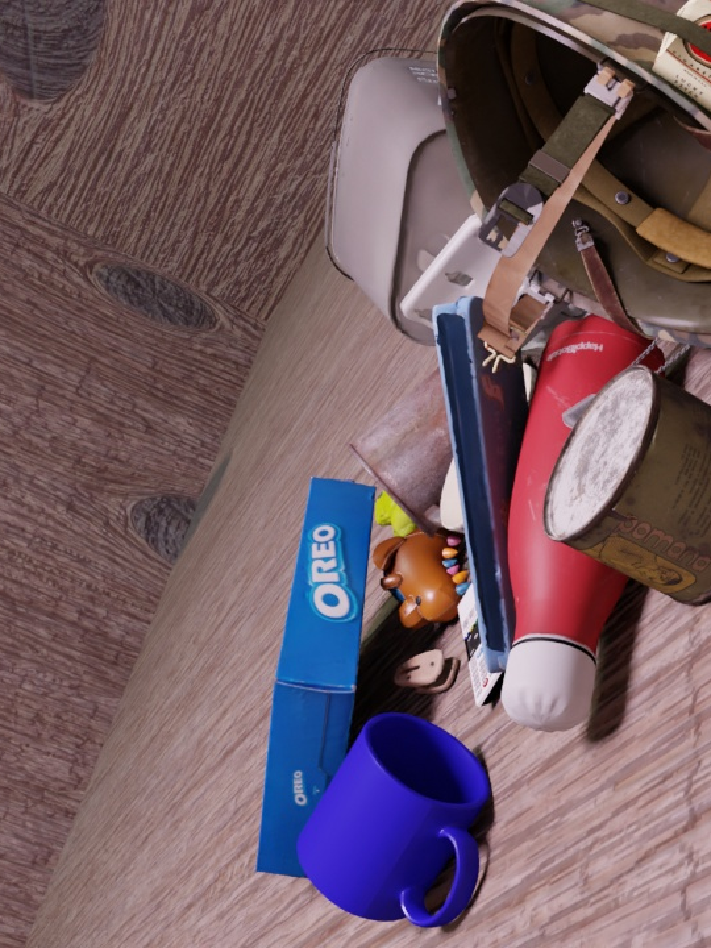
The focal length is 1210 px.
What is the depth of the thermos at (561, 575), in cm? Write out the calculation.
Opposite edges: (603, 318), (534, 731)
Actual size across the line of sight ≈ 22.2 cm
Size in pixels = √((603 − 534)² + (731 − 318)²) = 419 px
Distance = focal length × actual size ÷ size in pixels = 1210 × 22.2 ÷ 419 = 64.1 cm
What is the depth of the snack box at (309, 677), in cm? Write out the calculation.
Opposite edges: (341, 479), (291, 875)
Actual size across the line of sight ≈ 30.1 cm
Size in pixels = √((341 − 291)² + (875 − 479)²) = 399 px
Distance = focal length × actual size ÷ size in pixels = 1210 × 30.1 ÷ 399 = 91.3 cm
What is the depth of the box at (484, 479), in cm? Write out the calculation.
Opposite edges: (453, 303), (503, 665)
Actual size across the line of sight ≈ 20.2 cm
Size in pixels = √((503 − 453)² + (665 − 303)²) = 365 px
Distance = focal length × actual size ÷ size in pixels = 1210 × 20.2 ÷ 365 = 67.0 cm
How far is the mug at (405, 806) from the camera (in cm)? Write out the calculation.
Opposite edges: (393, 712), (393, 921)
Actual size across the line of sight ≈ 11.7 cm
Size in pixels = 921 − 712 = 209 px
Distance = focal length × actual size ÷ size in pixels = 1210 × 11.7 ÷ 209 = 67.7 cm
